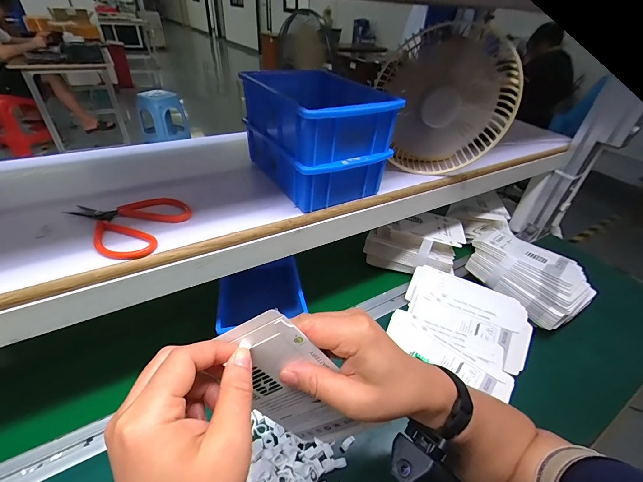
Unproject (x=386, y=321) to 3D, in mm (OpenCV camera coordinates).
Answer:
(112, 140, 532)

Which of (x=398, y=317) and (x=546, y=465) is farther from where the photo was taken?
(x=398, y=317)

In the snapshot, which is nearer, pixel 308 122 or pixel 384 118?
pixel 308 122

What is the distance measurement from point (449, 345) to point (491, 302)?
0.118 meters

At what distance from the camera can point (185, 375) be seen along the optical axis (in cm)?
17.8

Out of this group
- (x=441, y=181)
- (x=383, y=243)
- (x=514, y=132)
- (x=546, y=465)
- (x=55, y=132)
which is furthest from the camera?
(x=55, y=132)

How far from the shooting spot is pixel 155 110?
2375 millimetres

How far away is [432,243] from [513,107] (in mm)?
259

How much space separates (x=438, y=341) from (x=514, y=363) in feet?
0.383

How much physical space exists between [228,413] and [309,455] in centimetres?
24.2

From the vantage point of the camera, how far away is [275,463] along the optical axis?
0.351 m

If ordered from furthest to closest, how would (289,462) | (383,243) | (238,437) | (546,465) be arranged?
(383,243), (289,462), (546,465), (238,437)

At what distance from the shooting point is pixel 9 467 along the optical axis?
1.152ft

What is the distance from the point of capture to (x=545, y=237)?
0.779m

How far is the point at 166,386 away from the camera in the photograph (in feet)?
0.555

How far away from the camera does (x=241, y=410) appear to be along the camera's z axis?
0.180 meters

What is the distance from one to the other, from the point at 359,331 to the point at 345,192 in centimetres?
21.7

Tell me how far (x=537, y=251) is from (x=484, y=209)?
0.497ft

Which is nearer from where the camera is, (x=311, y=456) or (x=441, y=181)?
(x=311, y=456)

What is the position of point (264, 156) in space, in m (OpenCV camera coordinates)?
(-0.080, -0.119, 0.432)

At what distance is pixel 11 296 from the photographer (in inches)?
10.04

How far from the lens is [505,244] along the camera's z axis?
1.909 feet

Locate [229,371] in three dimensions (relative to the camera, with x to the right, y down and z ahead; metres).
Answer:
(-0.059, 0.084, 0.197)
